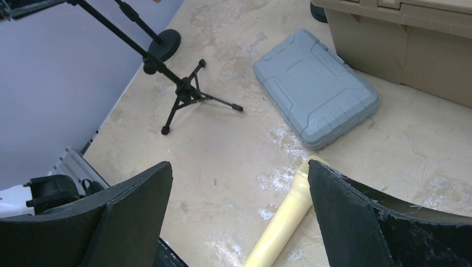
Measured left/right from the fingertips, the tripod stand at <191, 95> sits 3.8 inches to the left.
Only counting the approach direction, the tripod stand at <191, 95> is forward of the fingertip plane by 12.1 inches.
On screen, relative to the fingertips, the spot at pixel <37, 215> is lower.
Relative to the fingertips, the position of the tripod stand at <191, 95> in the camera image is higher.
